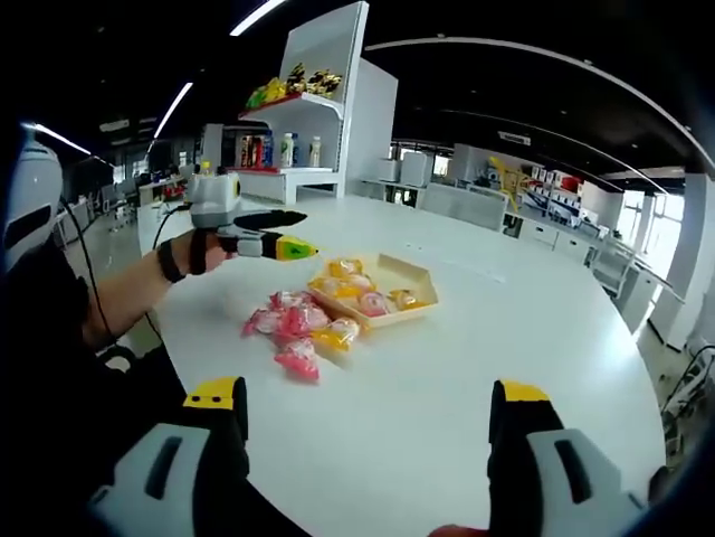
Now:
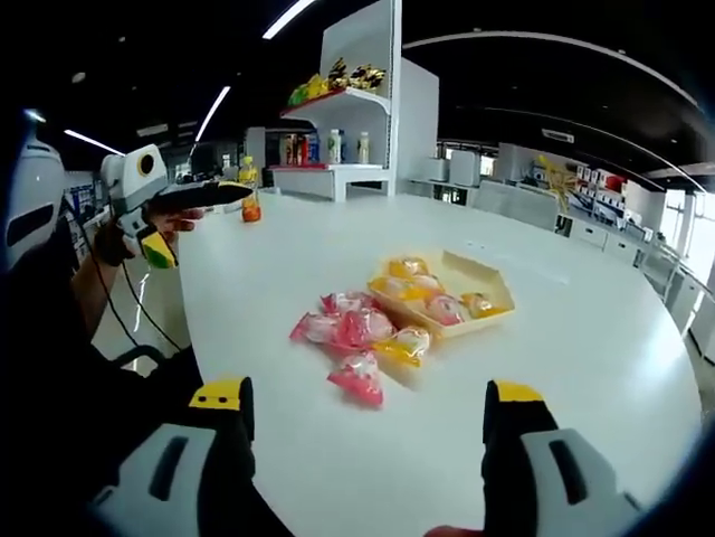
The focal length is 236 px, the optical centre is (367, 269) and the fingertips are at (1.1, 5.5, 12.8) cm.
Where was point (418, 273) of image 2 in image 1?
[353, 273]
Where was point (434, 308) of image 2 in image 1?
[363, 303]
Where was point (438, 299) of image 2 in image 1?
[367, 295]
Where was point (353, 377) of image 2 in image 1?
[294, 358]
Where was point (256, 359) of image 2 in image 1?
[216, 349]
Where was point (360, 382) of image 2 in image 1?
[299, 361]
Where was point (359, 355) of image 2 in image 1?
[298, 341]
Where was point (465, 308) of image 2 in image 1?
[392, 302]
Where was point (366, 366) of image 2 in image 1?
[304, 349]
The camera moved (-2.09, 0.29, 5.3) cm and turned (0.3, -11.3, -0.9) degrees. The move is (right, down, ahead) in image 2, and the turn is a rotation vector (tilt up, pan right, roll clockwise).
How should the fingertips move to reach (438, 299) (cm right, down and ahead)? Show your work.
Match in image 1: (367, 295)
Lens distortion: too large to triangulate
Depth ≈ 27.4 cm
Right of the camera ≈ 8.5 cm
Down from the camera ≈ 3.6 cm
From the fingertips = (right, down, depth) − fingertips = (8.5, 3.6, 27.4) − (1.1, 5.5, 12.8) = (7.4, -1.9, 14.6) cm
Between the fingers? no
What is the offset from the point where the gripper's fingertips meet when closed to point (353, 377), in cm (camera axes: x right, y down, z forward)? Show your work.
Match in image 1: (294, 358)
Lens distortion: small
With the camera's turn undone = (294, 358) rotated by (-0.3, 11.3, 0.9) degrees = (341, 355)
Disparity in y = 355 − 377 = -22 px
Pixels from centre = 355 − 269 = 86 px
Depth = (focal length × move down − pixels from centre × move ahead) ÷ disparity = (236 × 0.29 − 86 × 5.3) ÷ (-22) = (68.44 − 455.8) ÷ (-22) = -387.36 ÷ (-22) = 17.6 cm
Right of the camera ≈ -1.2 cm
Down from the camera ≈ 8.7 cm
From the fingertips = (right, down, depth) − fingertips = (-1.2, 8.7, 17.6) − (1.1, 5.5, 12.8) = (-2.3, 3.2, 4.8) cm
Between the fingers? no
